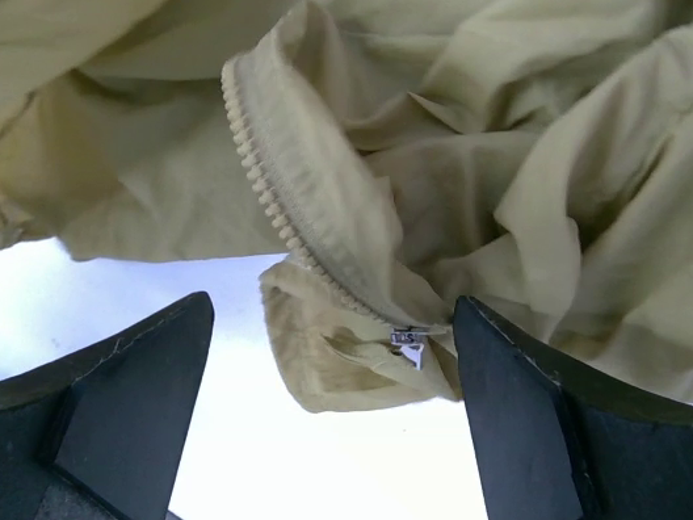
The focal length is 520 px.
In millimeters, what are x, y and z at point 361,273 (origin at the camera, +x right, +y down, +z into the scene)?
(4, 3, 131)

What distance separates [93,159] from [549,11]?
0.253 metres

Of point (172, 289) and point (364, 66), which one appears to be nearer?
point (364, 66)

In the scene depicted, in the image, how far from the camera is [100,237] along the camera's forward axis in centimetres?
31.1

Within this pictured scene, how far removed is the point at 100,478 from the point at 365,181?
80mm

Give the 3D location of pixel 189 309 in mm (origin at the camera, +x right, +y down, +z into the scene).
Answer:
(-40, 12, 131)

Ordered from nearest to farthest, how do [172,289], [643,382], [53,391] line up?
[53,391], [643,382], [172,289]

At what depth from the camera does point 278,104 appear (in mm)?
121

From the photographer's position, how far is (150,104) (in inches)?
10.23

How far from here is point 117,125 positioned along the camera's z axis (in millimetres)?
269

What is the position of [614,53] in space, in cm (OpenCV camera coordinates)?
(7.6, -5.8, 14.2)

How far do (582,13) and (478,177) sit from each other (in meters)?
0.052

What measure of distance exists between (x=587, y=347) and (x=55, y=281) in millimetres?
382

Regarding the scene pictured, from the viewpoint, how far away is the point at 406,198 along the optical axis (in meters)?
0.160

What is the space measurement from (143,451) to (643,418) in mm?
89

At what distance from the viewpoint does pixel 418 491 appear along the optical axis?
244mm

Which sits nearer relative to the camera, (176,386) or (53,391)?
(53,391)

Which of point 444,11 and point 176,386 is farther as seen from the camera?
point 444,11

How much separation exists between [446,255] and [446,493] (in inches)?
5.13

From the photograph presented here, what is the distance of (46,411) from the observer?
0.236ft

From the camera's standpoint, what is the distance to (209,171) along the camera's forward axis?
0.251m

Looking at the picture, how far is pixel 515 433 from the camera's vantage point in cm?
9.6

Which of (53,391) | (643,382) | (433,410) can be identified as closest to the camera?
(53,391)
